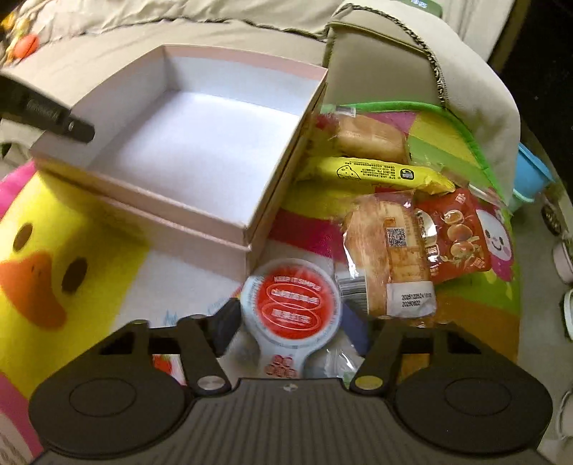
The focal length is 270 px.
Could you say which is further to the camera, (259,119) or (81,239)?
(259,119)

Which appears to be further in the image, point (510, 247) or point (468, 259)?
point (510, 247)

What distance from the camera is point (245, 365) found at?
14.9 cm

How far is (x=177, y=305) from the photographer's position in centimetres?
16.1

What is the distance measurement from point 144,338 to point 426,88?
319 mm

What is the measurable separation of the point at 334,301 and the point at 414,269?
5.8cm

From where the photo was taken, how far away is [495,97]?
0.190m

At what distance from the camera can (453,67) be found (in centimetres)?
19.5

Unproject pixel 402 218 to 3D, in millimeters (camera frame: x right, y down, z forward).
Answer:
(80, -19, 180)

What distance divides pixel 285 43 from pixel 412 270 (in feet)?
2.402

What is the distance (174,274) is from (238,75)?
0.219 metres

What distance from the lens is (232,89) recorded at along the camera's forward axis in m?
0.260

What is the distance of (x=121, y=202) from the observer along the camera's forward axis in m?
0.134

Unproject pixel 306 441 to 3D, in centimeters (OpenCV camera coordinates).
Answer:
(0.3, 3.7, 3.9)

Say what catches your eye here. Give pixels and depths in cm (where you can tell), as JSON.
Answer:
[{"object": "blue tub", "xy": [531, 171]}, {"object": "yellow snack pack", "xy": [371, 174], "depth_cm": 21.0}, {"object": "colourful play mat", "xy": [71, 221], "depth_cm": 17.9}, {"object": "red snack pack", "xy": [454, 236], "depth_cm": 17.9}]

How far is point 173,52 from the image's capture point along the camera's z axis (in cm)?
22.6

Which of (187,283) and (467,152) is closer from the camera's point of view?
(187,283)

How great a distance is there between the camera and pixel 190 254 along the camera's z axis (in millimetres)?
157
